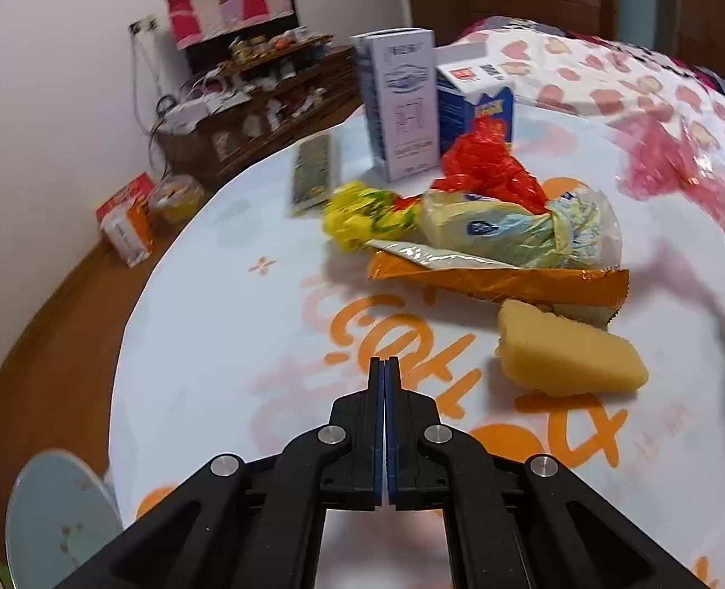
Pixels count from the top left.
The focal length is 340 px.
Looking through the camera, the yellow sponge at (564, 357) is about 126mm away.
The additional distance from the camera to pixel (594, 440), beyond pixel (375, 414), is 37mm.
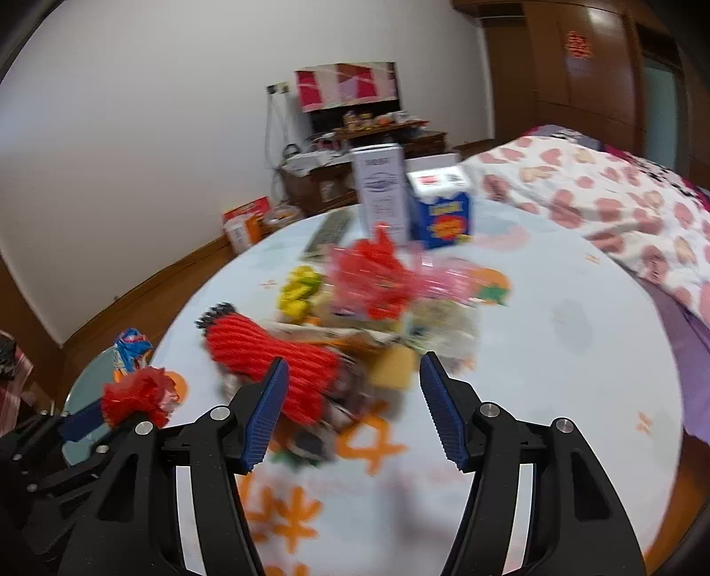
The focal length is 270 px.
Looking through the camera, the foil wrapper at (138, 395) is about 127mm away.
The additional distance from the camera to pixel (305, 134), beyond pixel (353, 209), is 1500mm.
